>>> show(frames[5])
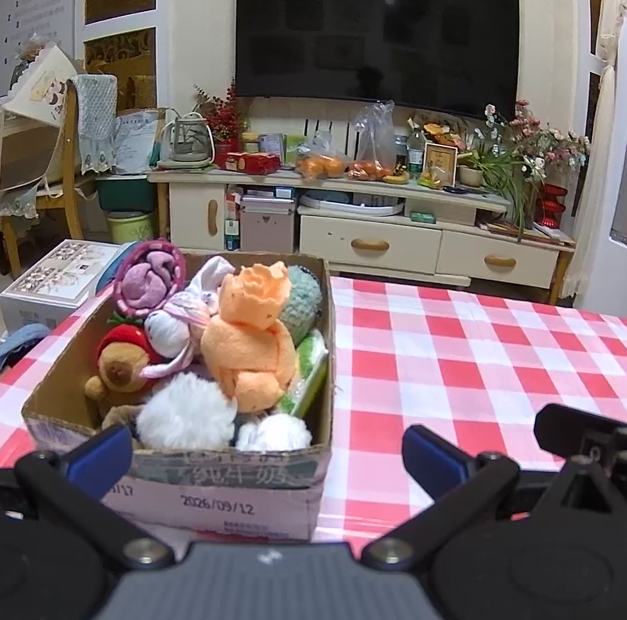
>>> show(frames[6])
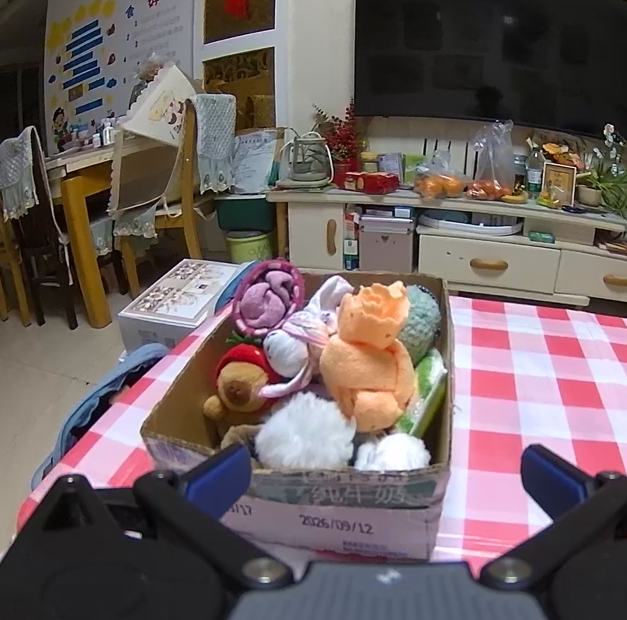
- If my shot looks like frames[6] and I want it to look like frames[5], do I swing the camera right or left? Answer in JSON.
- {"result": "right"}
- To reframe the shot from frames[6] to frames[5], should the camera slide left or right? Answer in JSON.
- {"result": "right"}
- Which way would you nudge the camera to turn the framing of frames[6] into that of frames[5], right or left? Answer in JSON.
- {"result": "right"}
